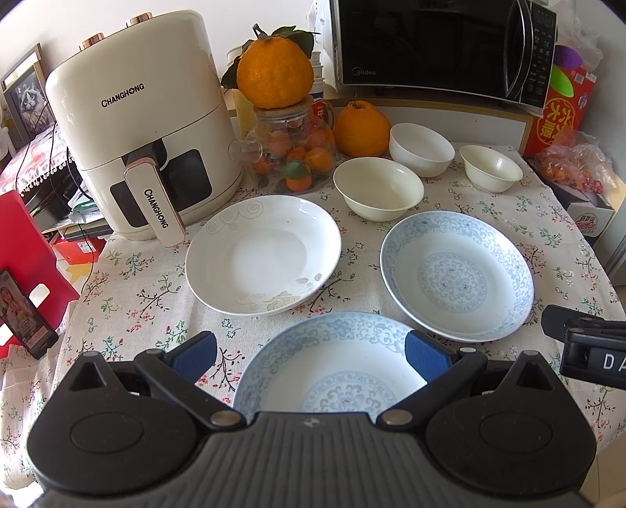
Less than 10 centimeters between the lens and the surface at (101,135)? Reply YES or NO.

NO.

Is it the case that the surface at (188,219) lies farther from the camera than the surface at (205,313)? Reply YES or NO.

YES.

Straight-line distance, the surface at (524,155) to the surface at (551,205)? Use centimeters. Digits only.

40.9

What is the distance between the surface at (101,135) and the surface at (205,313), measured point to point? Use centimeters. Digits only.

24.1

Which sits in front relative to the camera, the surface at (551,205) or the surface at (249,66)?

surface at (249,66)

How far away does the surface at (502,344) sit from the point where this was shot? Use centimeters. Digits only.

23.8

Please determine how far apart the surface at (249,66) and the surface at (502,344) are. Use centimeters. Digits only.

41.3

Estimate how far from the lens the surface at (524,155) is. Use centimeters. Digits only.

63.6

